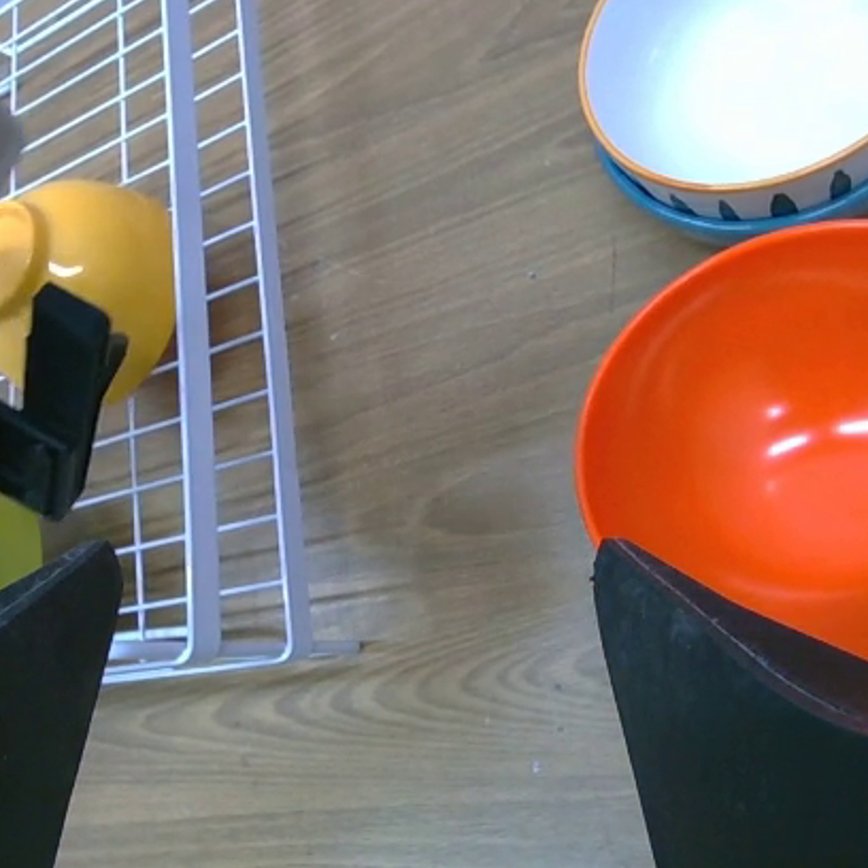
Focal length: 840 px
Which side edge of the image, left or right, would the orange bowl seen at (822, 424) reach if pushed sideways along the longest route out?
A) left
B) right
A)
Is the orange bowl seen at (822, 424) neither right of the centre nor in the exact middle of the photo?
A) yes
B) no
B)
